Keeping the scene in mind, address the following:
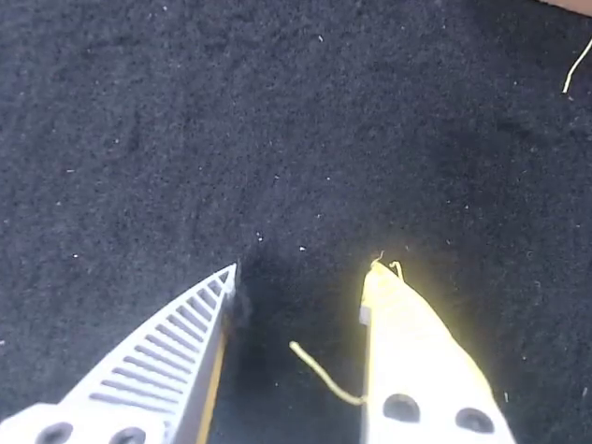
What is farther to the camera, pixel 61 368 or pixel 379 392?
pixel 61 368

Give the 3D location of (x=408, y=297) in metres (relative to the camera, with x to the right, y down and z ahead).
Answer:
(0.028, 0.019, 0.108)

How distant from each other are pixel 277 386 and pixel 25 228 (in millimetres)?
88

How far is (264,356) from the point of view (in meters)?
0.129

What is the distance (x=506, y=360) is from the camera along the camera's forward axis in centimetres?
13.8

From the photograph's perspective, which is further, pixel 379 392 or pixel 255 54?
pixel 255 54

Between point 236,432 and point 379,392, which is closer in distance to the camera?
point 379,392

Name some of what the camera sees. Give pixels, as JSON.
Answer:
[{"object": "thin yellow thread", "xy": [324, 377]}]

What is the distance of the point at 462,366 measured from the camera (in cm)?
8.3

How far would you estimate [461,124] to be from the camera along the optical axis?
0.144m

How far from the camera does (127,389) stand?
81mm

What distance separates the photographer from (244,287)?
131 millimetres

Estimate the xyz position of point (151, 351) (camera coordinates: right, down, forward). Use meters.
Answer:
(-0.031, 0.028, 0.090)

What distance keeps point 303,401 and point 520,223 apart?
9.0 cm

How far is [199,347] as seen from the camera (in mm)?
93

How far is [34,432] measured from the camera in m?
0.066

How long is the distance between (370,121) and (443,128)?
0.081ft

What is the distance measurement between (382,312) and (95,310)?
0.083 meters
